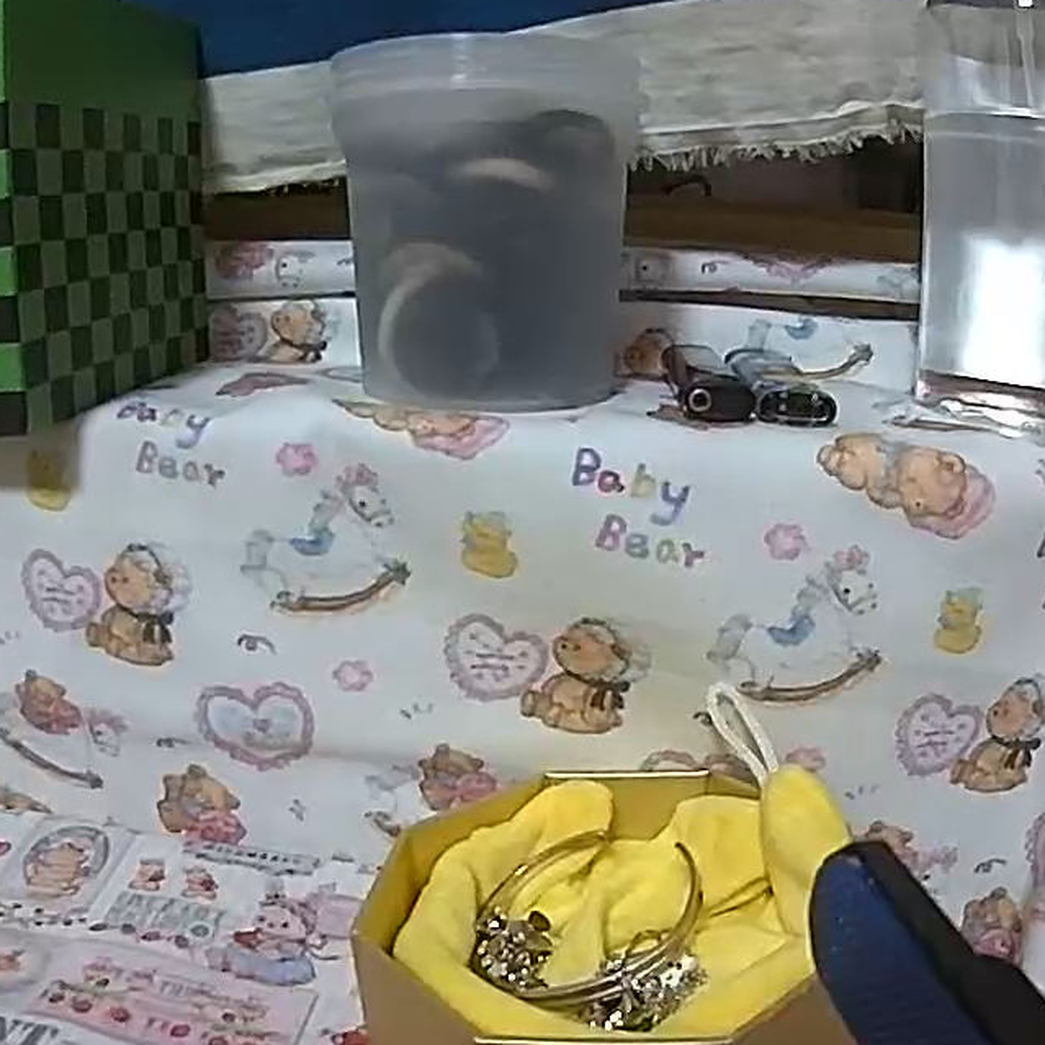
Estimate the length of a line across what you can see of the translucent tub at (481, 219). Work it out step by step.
Physical size ≈ 8.0 cm
Opposite edges: (349, 222), (623, 222)
Apparent size = 623 − 349 = 274 px
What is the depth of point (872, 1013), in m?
0.09
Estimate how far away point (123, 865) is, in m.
0.30
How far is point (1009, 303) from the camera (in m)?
0.26
